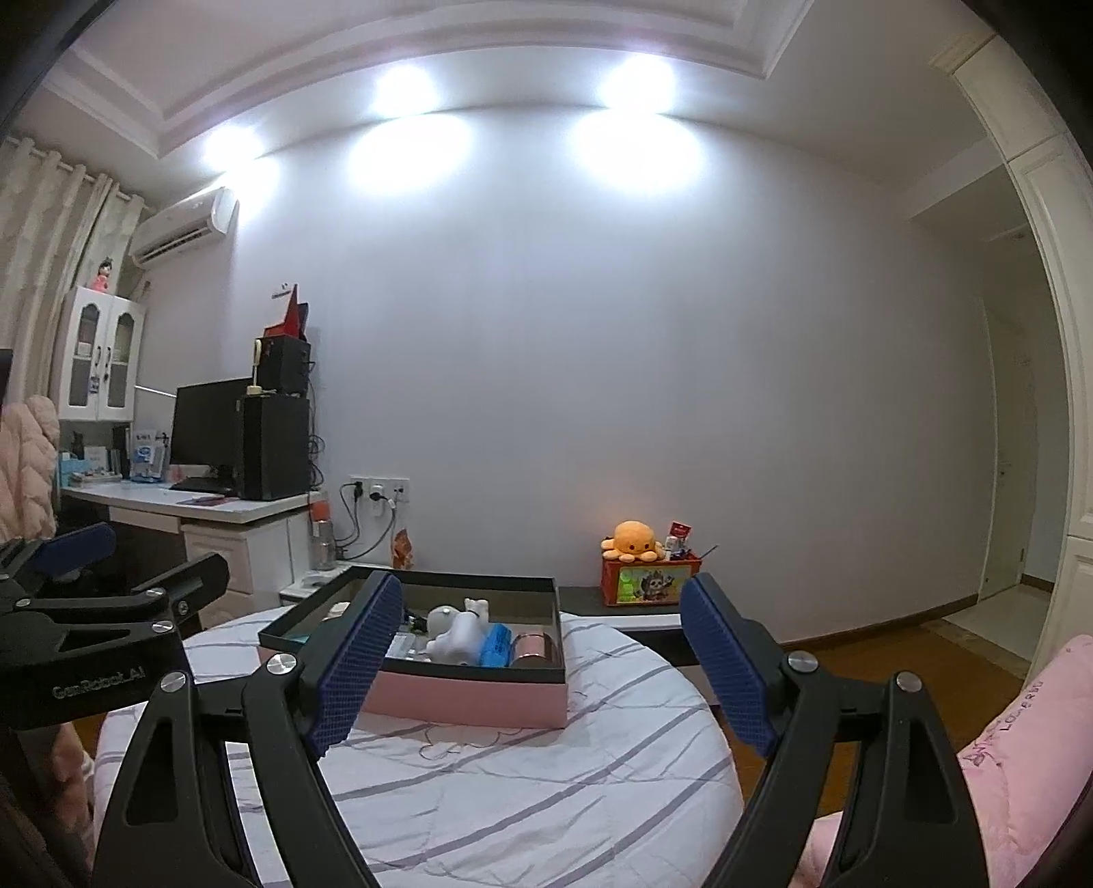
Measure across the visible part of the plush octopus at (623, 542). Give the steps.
Real size ≈ 19.3 cm
Edges: (602, 542), (658, 542)
Size in the image = 658 - 602 = 56 px
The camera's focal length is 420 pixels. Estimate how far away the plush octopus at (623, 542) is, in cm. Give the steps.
Distance from the camera = focal length * real size / size in the image = 420 * 19.3 / 56 = 144.8 cm
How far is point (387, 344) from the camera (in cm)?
150.8
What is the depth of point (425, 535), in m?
1.54
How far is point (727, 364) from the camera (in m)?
1.51
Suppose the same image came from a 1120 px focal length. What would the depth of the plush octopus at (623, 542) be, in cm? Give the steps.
Distance from the camera = focal length * real size / size in the image = 1120 * 19.3 / 56 = 386.0 cm
